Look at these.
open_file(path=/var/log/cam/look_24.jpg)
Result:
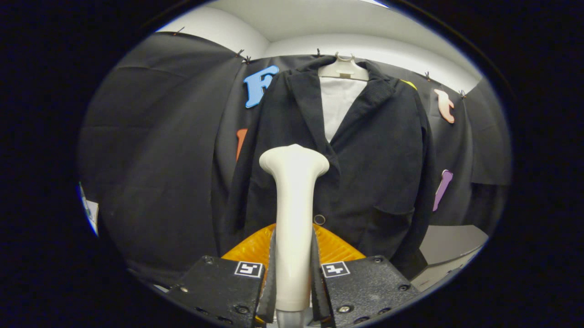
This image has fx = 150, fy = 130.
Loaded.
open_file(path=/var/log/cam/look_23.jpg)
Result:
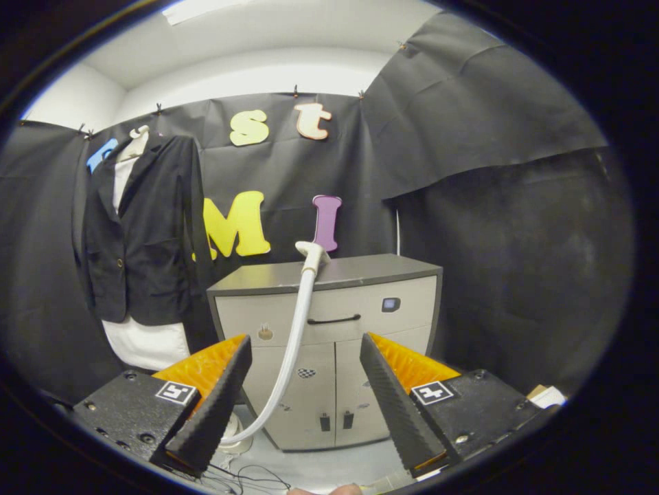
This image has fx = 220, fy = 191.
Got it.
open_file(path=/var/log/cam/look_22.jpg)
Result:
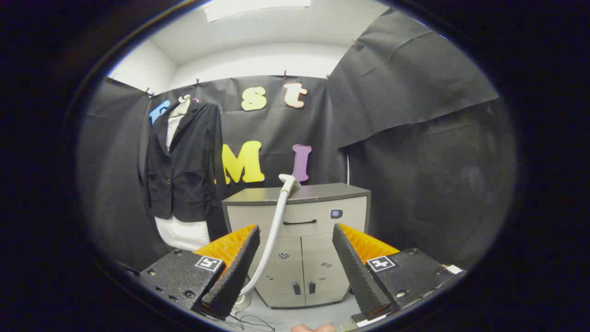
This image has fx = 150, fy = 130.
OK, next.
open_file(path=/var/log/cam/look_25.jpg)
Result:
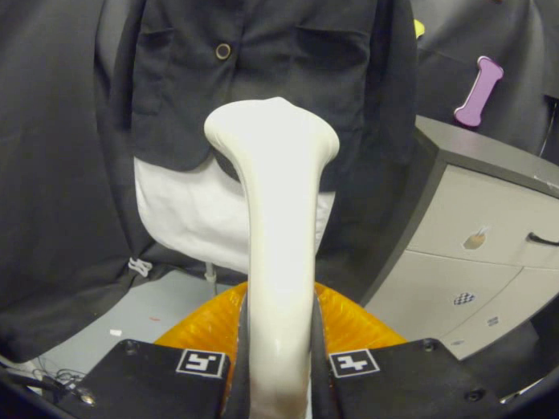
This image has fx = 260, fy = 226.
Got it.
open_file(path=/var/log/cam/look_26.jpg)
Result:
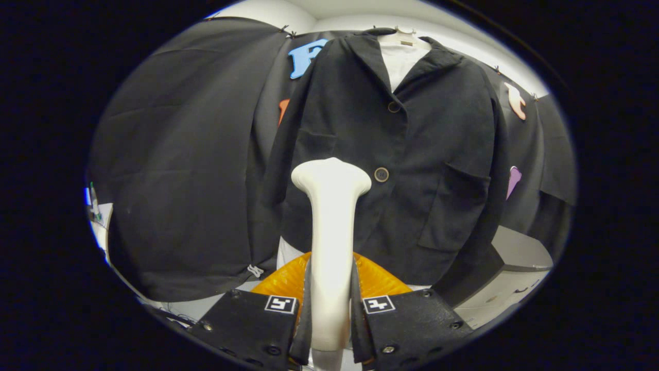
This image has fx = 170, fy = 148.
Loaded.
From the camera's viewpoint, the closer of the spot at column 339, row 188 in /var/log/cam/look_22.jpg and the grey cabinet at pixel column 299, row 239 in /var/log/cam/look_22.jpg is the grey cabinet at pixel column 299, row 239 in /var/log/cam/look_22.jpg.
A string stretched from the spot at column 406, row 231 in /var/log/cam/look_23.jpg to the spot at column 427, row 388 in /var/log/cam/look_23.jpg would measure ninety centimetres.
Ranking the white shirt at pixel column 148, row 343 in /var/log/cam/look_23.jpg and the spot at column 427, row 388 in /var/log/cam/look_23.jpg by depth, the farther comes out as the white shirt at pixel column 148, row 343 in /var/log/cam/look_23.jpg.
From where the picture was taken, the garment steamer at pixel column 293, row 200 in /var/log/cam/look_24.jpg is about thirteen centimetres away.
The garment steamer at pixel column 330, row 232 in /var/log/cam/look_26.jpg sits twelve centimetres from the camera.
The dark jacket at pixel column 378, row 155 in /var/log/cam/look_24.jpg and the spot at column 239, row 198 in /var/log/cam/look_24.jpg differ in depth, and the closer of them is the dark jacket at pixel column 378, row 155 in /var/log/cam/look_24.jpg.
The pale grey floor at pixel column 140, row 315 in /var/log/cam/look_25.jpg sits one hundred ten centimetres from the camera.
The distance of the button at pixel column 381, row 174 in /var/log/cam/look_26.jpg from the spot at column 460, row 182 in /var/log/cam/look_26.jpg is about thirteen centimetres.
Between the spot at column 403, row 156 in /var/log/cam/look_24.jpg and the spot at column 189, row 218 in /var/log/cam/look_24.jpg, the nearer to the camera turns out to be the spot at column 403, row 156 in /var/log/cam/look_24.jpg.
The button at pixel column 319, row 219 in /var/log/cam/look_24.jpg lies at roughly twenty-four centimetres from the camera.
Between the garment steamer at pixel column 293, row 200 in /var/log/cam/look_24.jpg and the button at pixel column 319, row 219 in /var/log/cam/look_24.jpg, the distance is fourteen centimetres.
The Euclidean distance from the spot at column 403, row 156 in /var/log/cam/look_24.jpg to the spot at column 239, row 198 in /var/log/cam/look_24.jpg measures thirty-six centimetres.
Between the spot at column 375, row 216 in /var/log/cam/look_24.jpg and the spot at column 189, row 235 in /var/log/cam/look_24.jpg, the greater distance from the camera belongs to the spot at column 189, row 235 in /var/log/cam/look_24.jpg.
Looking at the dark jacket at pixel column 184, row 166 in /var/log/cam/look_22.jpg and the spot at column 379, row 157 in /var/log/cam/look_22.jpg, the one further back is the spot at column 379, row 157 in /var/log/cam/look_22.jpg.
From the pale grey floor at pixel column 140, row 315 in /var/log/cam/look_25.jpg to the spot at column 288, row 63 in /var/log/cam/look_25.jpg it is one hundred forty centimetres.
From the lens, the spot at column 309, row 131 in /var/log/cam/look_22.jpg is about one hundred three centimetres away.
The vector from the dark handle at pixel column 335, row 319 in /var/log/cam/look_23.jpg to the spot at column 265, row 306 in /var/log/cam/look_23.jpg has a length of fifteen centimetres.
